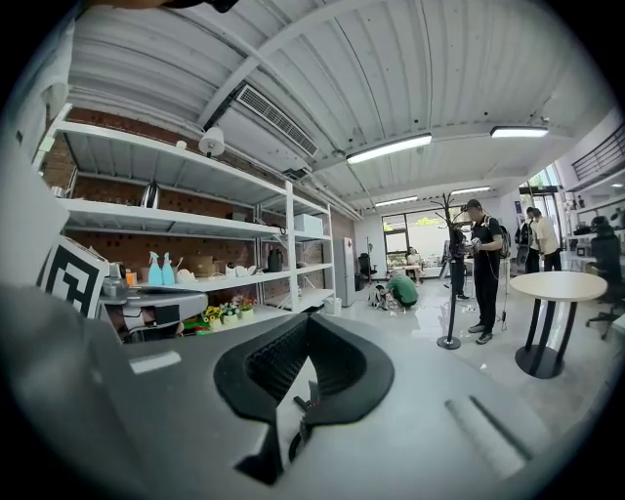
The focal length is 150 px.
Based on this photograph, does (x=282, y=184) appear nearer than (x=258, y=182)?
No

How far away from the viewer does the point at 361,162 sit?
97.92 inches

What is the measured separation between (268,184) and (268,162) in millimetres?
916

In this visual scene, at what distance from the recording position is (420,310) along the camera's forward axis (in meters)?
2.159

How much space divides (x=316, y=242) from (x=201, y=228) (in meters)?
2.408

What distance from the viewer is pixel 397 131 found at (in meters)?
1.616

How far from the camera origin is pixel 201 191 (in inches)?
47.65

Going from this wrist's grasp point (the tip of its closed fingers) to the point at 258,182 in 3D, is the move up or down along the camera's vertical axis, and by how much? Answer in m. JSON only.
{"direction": "up", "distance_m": 0.582}

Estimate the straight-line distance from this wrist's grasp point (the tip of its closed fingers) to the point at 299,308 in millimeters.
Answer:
1505

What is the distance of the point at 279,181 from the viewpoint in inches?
91.16

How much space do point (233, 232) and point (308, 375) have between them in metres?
1.464

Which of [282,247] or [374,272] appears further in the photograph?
[374,272]

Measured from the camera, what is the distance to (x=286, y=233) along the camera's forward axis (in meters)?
1.384

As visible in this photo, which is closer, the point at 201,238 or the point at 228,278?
the point at 228,278

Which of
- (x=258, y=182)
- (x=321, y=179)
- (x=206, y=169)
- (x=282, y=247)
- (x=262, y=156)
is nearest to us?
(x=206, y=169)

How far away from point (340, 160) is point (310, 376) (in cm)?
284.5

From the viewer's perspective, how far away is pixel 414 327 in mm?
1659

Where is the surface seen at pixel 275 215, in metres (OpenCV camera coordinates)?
(-0.502, -0.434, 2.124)

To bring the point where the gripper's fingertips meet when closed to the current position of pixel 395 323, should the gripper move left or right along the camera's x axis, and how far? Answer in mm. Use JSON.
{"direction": "right", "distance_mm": 1299}

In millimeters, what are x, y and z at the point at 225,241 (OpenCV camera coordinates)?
(-918, -32, 1470)

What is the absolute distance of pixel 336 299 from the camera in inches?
88.43

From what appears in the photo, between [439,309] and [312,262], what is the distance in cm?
256.9

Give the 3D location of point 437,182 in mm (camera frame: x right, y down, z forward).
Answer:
(3061, -1496, 2707)

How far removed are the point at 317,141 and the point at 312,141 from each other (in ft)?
1.130

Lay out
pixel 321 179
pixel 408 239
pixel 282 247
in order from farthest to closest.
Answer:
pixel 408 239, pixel 321 179, pixel 282 247

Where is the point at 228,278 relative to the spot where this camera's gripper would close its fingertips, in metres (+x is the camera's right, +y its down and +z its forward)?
(-0.556, 0.183, 0.820)

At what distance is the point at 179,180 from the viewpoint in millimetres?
922
